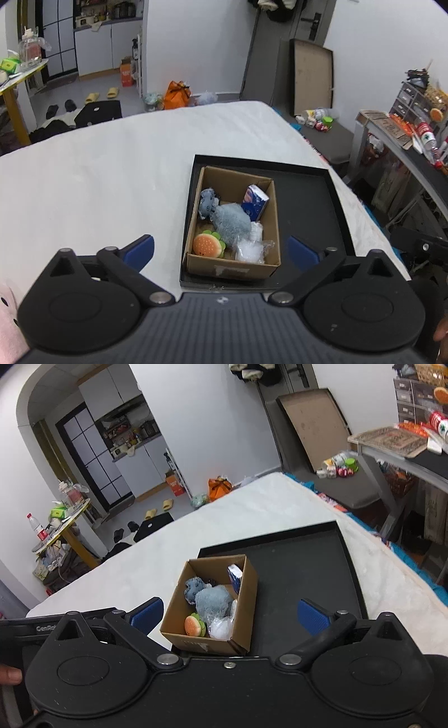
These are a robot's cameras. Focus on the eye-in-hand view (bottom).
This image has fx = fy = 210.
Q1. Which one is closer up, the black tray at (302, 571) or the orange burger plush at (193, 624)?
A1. The orange burger plush

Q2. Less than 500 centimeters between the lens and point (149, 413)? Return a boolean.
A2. True

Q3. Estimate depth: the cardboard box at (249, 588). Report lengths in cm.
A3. 39.8 centimeters

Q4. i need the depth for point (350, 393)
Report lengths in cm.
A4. 63.5 centimeters

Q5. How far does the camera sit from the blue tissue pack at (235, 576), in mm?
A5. 417 millimeters

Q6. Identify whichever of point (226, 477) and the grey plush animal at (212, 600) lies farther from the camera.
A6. Point (226, 477)

